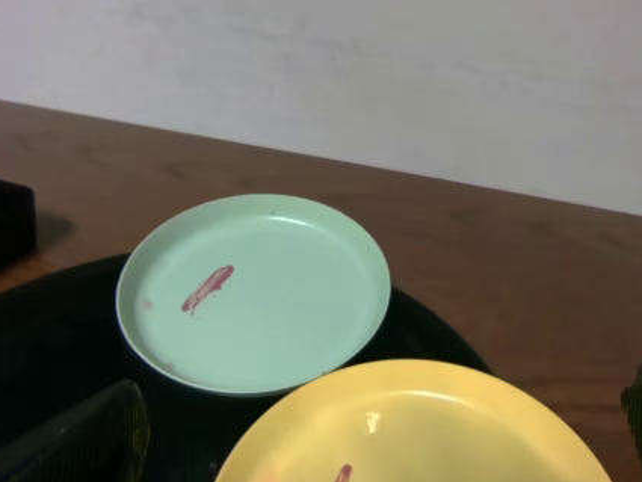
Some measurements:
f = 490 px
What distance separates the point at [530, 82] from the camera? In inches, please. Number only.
20.5
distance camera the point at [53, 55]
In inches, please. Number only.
25.9
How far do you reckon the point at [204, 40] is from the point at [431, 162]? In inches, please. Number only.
12.1
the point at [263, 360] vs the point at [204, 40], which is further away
point at [204, 40]
